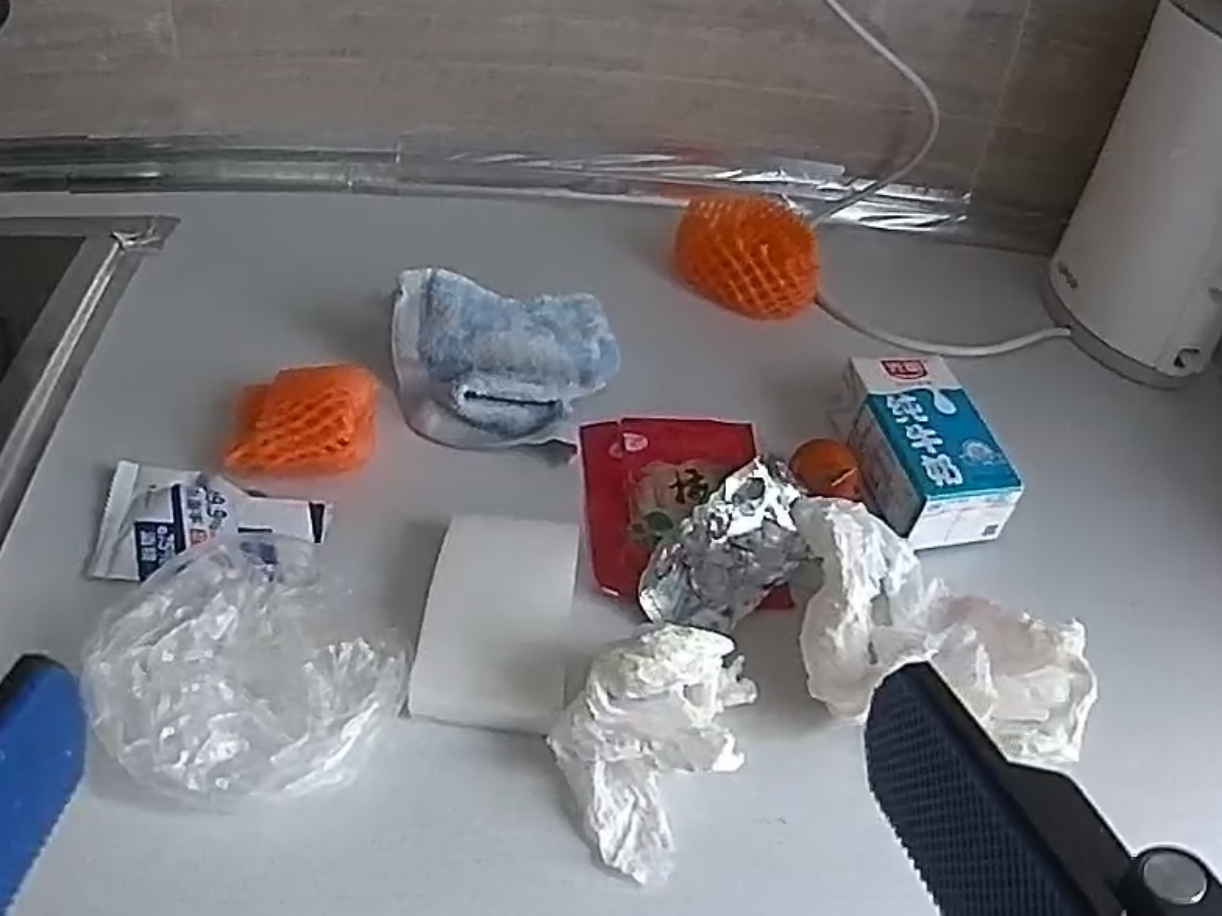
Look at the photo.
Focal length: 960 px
Which vertical rule-of-thirds line is the kettle nearer to: left or right? right
Which side edge, right or left, would the kettle leave the frame through if it took the longest horizontal path out? left
